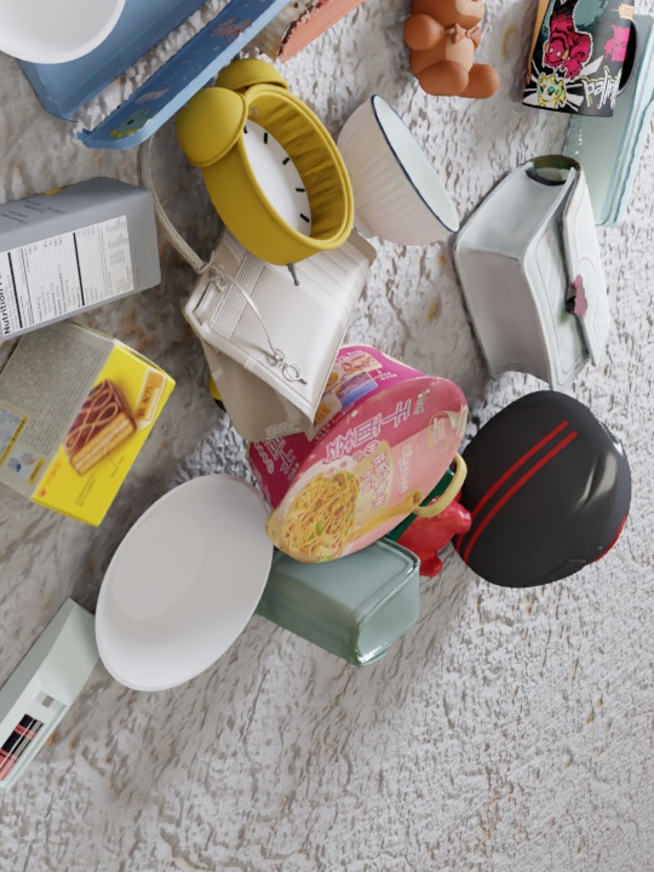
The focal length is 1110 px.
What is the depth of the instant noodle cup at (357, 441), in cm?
84.9
